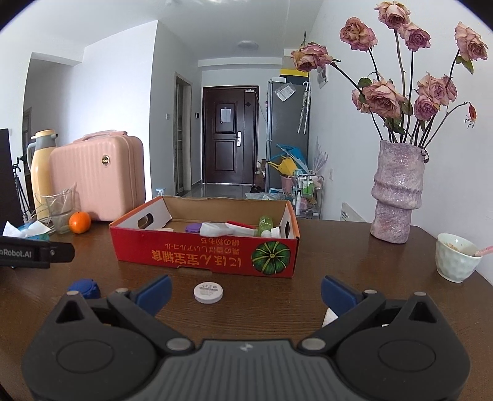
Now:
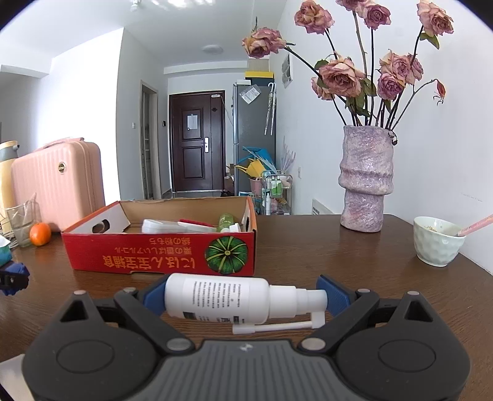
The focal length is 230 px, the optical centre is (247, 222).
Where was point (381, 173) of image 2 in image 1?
[412, 189]
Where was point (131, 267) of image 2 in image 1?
[179, 262]
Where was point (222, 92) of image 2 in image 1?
[256, 87]
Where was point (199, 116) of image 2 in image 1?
[233, 110]
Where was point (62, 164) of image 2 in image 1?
[106, 157]
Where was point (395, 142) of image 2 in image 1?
[426, 160]
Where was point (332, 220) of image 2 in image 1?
[362, 229]
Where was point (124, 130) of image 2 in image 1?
[157, 121]
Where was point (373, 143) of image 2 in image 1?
[406, 160]
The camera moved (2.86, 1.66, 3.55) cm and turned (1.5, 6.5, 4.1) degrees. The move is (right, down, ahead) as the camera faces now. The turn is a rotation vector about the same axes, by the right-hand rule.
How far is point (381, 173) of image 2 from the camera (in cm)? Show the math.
Match in image 1: (412, 189)
Lens distortion: too large to triangulate
Depth by eye ≈ 42.2 cm
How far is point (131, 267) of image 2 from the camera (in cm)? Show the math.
Match in image 1: (179, 262)
Lens distortion: too large to triangulate
Depth by eye ≈ 31.4 cm
